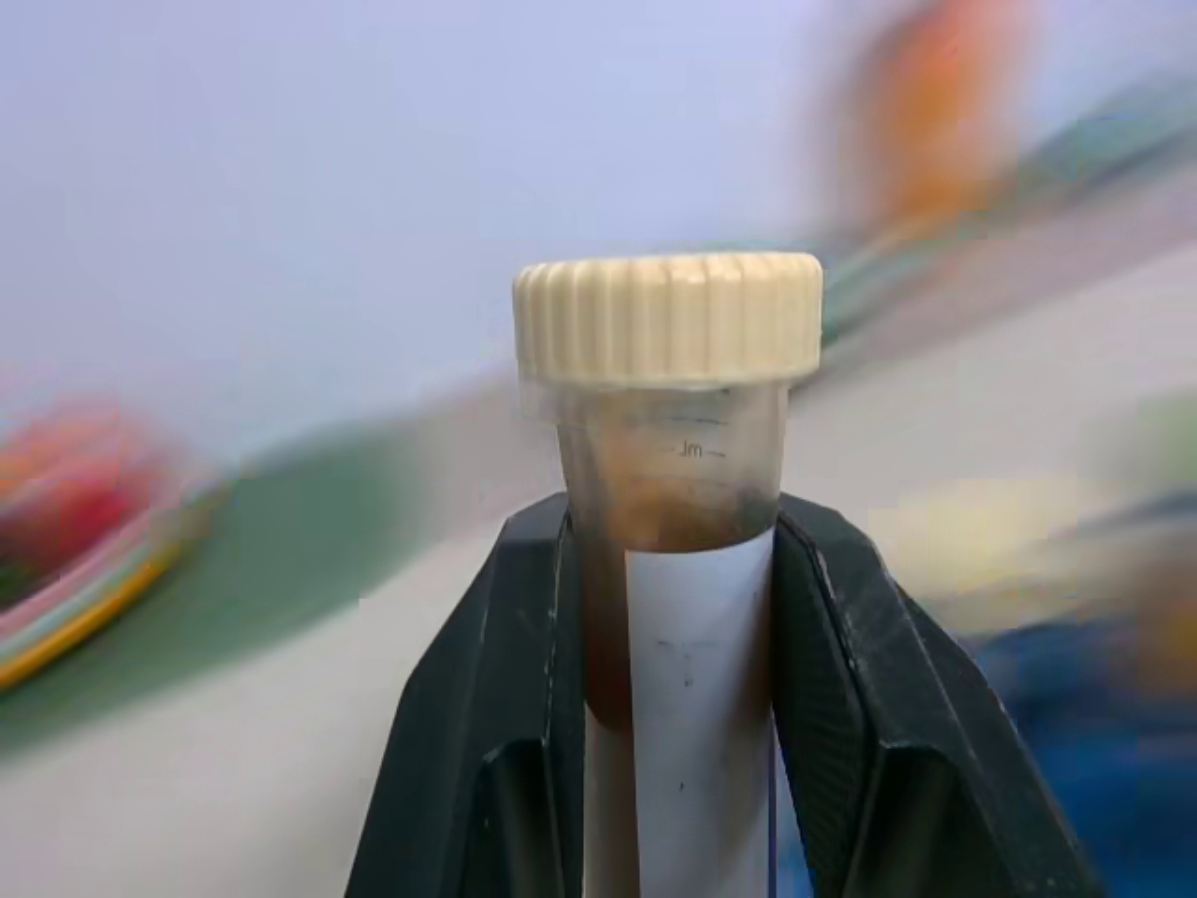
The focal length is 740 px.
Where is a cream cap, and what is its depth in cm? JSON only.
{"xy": [713, 318], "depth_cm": 7.0}
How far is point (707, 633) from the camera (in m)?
0.077
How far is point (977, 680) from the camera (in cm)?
6.2
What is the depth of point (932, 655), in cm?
6.4
